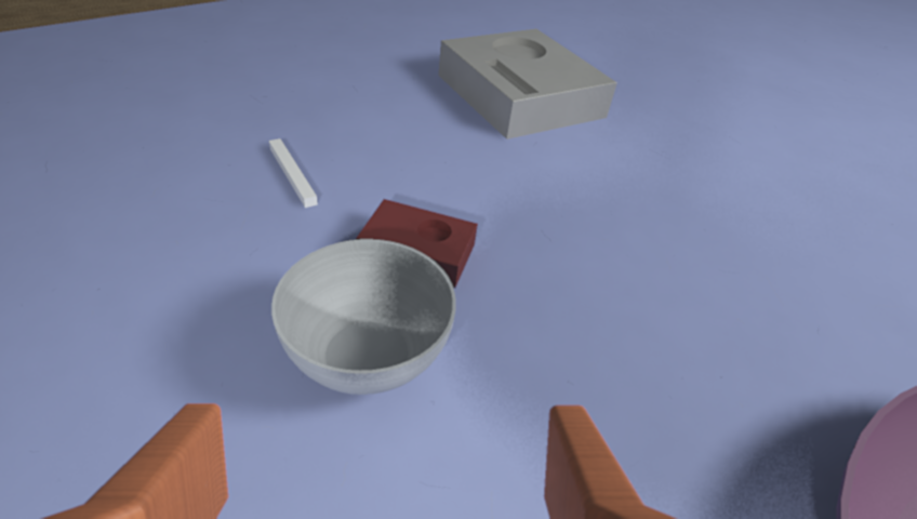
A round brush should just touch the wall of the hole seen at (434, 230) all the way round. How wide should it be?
20 millimeters
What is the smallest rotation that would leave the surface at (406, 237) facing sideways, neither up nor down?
90 degrees
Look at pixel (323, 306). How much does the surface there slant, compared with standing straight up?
35 degrees
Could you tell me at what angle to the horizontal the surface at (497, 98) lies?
90 degrees
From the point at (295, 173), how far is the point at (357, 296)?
128 millimeters
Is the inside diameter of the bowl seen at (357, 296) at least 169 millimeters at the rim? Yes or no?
No
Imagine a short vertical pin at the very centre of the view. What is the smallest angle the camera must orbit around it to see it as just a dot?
48 degrees
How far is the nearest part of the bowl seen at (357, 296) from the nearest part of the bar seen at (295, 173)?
91 millimeters
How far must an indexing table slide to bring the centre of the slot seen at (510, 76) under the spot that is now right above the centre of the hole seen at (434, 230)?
193 millimeters
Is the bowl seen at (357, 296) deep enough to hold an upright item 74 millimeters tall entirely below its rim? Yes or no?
No
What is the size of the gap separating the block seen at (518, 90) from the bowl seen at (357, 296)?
197 millimeters
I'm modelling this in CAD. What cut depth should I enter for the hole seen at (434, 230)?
6 millimeters
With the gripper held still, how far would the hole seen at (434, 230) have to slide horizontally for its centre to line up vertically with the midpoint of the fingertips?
201 millimeters
